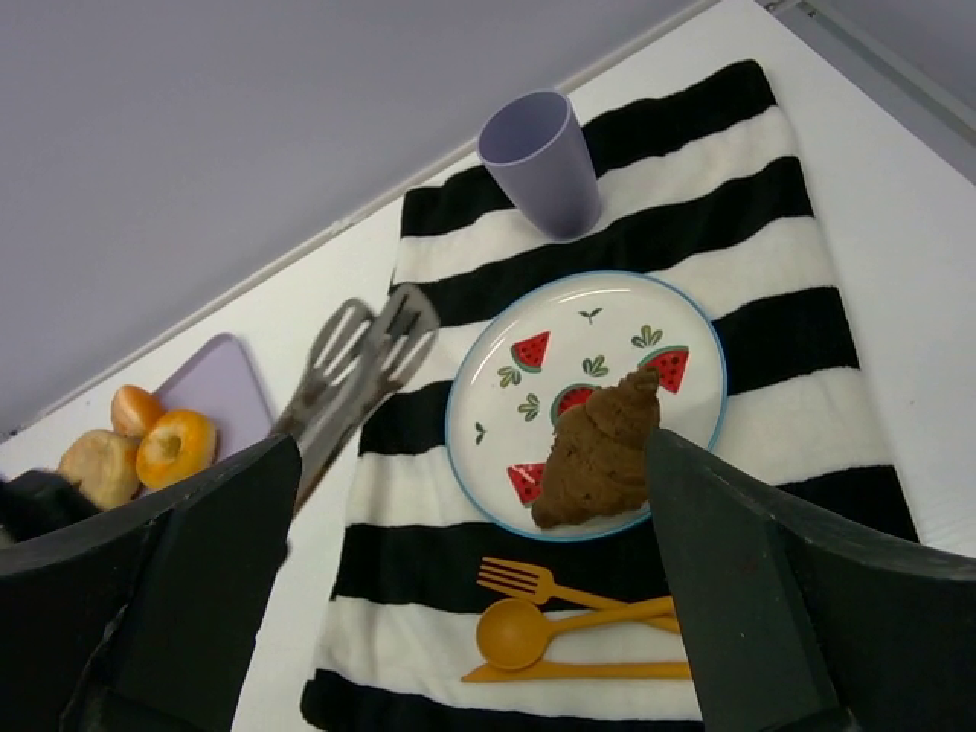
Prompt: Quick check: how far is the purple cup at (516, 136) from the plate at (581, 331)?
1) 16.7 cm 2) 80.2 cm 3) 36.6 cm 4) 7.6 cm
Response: 1)

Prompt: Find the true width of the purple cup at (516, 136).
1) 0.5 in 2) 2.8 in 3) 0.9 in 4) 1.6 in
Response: 2)

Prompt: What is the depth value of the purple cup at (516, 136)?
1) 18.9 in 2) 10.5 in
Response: 1)

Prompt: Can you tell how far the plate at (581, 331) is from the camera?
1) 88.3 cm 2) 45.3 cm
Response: 2)

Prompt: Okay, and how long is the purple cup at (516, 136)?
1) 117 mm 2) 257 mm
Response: 1)

